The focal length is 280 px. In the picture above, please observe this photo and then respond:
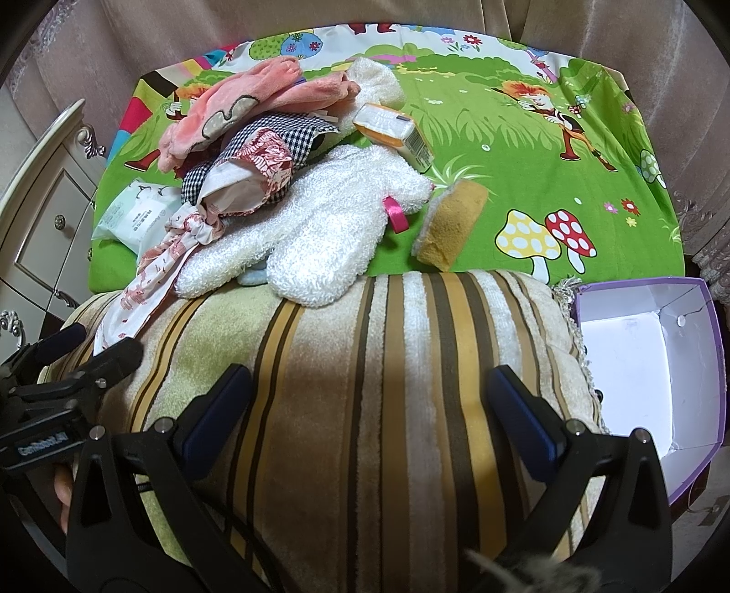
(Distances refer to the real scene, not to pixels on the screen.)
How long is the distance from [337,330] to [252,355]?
41 millimetres

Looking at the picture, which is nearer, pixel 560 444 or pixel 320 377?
pixel 560 444

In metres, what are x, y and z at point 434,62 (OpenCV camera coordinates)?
(0.130, -0.442, 0.420)

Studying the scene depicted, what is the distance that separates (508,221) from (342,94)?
0.578 ft

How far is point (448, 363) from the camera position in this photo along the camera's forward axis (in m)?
0.109

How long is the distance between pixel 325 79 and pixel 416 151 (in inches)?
3.80

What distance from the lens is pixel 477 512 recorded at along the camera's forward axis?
0.208ft

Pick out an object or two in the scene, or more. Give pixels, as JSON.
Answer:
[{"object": "purple box", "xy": [647, 346]}]

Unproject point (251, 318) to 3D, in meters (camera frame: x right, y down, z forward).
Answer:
(-0.060, 0.018, 0.134)

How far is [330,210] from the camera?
154 millimetres

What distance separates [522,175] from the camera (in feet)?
0.822

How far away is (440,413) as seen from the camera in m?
0.094

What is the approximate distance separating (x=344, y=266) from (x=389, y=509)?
0.354ft

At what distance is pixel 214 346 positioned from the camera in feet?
0.394

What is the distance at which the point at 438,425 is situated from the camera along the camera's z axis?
90 mm

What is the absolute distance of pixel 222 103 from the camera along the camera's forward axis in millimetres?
167

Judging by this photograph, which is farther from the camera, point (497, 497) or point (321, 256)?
point (321, 256)

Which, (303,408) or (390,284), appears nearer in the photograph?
(303,408)
